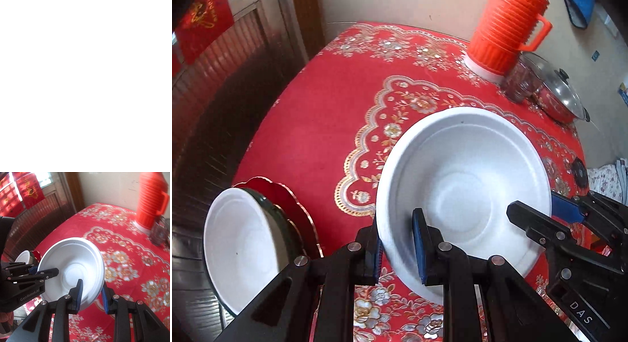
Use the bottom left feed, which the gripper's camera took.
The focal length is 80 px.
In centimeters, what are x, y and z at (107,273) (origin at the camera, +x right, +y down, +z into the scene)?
(7.0, 5.2, 23.9)

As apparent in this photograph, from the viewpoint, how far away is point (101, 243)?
0.307 metres

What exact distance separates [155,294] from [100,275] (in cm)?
22.5

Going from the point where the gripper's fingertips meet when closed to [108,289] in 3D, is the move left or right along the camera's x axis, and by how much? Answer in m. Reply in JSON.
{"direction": "right", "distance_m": 0.019}

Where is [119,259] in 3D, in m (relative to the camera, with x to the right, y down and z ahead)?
(0.117, 0.008, 0.254)

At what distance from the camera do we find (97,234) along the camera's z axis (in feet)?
1.117

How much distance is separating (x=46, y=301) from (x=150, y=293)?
0.267 metres

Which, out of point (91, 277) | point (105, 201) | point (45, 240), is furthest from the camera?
point (105, 201)

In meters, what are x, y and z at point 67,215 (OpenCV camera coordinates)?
(-0.174, -0.398, 0.689)

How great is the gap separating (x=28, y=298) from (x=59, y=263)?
0.353 ft

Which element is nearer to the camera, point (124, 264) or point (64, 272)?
point (64, 272)

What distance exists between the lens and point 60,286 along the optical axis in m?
0.155

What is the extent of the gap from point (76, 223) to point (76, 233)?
0.099m

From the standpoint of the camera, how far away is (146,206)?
196 millimetres

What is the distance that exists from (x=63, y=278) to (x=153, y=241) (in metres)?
0.361

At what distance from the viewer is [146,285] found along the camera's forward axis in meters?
0.183

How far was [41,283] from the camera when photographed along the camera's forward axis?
98mm

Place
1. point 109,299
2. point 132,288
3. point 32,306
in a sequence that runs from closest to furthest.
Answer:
point 109,299 → point 132,288 → point 32,306

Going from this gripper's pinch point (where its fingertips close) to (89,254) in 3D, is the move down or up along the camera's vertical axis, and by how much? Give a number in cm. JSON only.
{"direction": "up", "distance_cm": 4.6}

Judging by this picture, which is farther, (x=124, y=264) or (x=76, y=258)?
(x=124, y=264)

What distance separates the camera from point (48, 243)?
15.39 inches

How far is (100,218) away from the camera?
0.406 meters

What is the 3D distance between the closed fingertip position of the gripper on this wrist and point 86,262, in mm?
42

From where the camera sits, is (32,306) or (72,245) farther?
(32,306)

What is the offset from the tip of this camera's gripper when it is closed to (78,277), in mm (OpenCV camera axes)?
(-24, -2, 29)

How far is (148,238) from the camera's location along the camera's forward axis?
27.2 cm

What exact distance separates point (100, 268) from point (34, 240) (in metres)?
0.660
